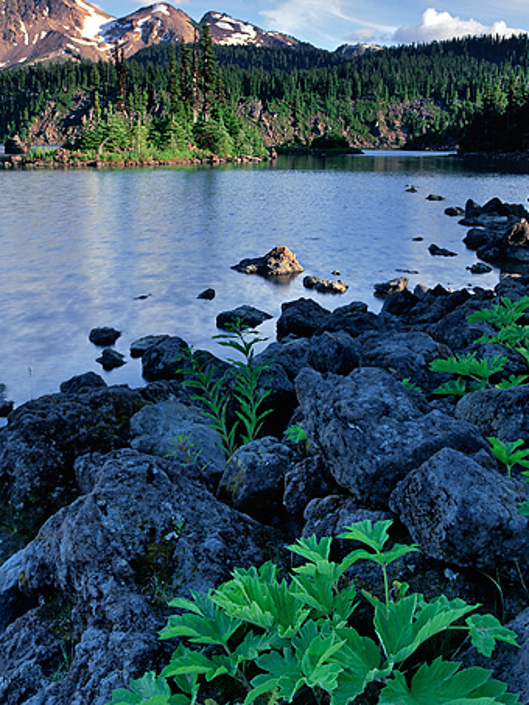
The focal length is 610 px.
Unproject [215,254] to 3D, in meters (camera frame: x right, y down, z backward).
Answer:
(-2.25, -4.49, -27.84)

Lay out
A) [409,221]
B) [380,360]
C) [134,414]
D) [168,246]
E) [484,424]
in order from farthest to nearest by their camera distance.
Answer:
[409,221], [168,246], [380,360], [134,414], [484,424]

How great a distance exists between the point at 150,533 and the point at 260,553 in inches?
33.5

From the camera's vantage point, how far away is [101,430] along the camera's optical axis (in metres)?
7.27

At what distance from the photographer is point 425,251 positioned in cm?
2973

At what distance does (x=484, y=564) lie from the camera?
3.47 m

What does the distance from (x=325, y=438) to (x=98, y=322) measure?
1364cm

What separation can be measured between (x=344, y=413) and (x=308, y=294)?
16919 mm

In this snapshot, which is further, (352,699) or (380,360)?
(380,360)

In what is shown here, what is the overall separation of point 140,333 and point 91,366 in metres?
2.81

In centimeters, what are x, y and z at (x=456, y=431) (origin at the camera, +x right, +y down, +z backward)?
(145, 60, -461)

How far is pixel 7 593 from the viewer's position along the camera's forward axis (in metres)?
4.97

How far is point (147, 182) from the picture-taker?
63.7 m

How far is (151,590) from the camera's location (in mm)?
4055

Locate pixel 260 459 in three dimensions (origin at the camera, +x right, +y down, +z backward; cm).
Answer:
(-4, 95, -538)

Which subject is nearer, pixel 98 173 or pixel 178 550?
pixel 178 550

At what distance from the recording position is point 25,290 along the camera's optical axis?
20.7 metres

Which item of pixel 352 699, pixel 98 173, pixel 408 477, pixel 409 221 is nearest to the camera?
pixel 352 699

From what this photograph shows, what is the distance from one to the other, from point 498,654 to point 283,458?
2.68 m

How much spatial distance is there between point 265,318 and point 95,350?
5.22 metres

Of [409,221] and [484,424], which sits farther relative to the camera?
[409,221]

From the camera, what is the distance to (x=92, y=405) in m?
7.65

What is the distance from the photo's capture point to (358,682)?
2580 mm
